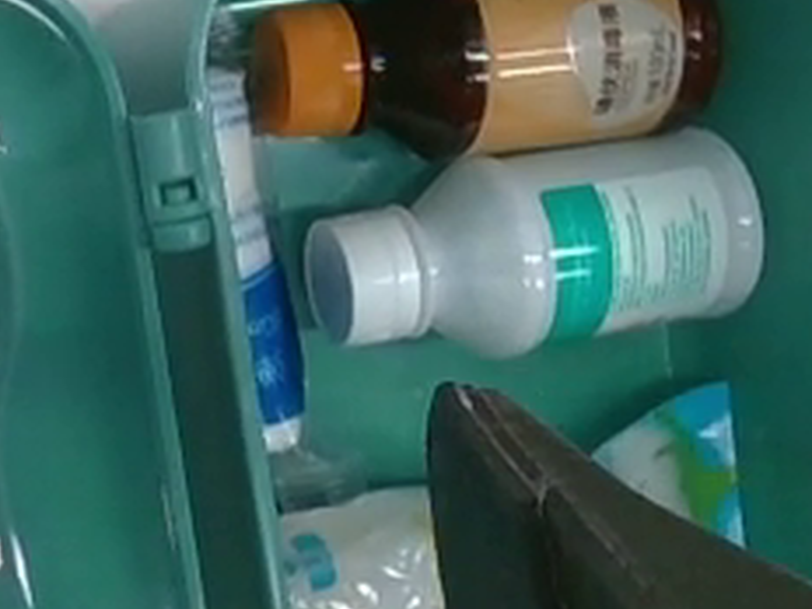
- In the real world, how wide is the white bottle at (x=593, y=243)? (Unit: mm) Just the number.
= 40
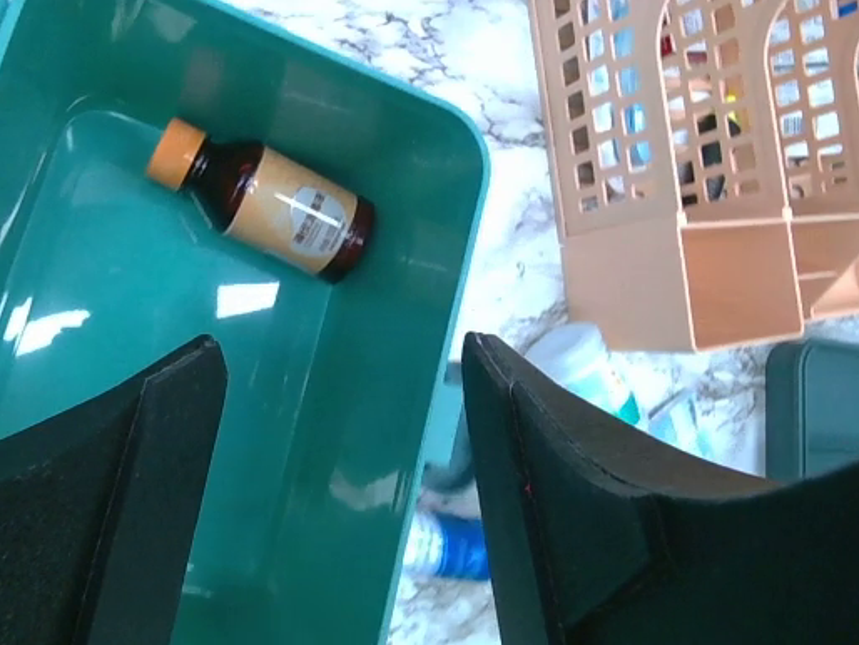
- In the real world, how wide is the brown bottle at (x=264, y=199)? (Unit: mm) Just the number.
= 40
